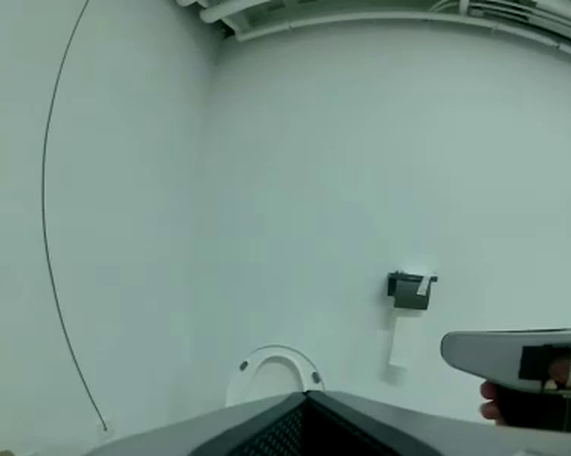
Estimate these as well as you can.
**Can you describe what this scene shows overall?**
The view shows the pale walls of a room, with pipes running along the top and a white toilet seat low in the frame. A dark holder with white paper hanging from it is fixed to the wall. Parts of a grey and black device are in the foreground, with a person's fingers at the right.

**Tell me how far into the scene the seat seen at column 272, row 368 sits, measured from the camera.**
688 millimeters

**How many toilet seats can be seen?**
There is one toilet seat in view.

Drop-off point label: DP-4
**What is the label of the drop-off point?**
The drop-off point is labelled DP-4.

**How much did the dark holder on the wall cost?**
Can't tell from the photo.

**Can you measure the seat seen at column 272, row 368 to the spot at column 445, row 153?**
1132 millimeters

